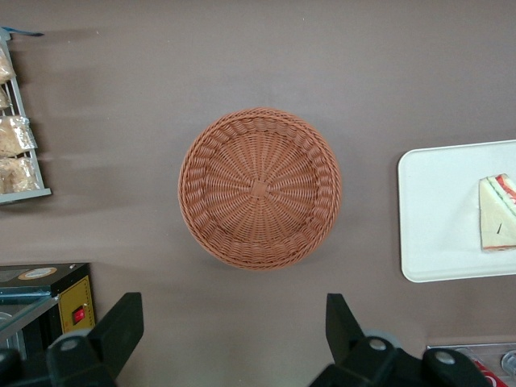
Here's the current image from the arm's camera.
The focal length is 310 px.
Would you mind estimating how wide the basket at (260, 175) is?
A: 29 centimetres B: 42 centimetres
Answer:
A
